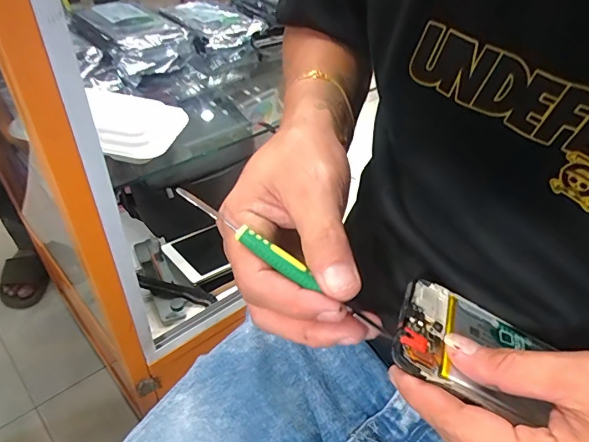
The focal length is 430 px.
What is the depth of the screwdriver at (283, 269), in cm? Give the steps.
Edges: (175, 190), (384, 330)
Actual size across the line of sight ≈ 11.9 cm
Apparent size = √((384 − 175)² + (330 − 190)²) = 252 px
Distance = focal length × actual size ÷ apparent size = 430 × 11.9 ÷ 252 = 20.3 cm
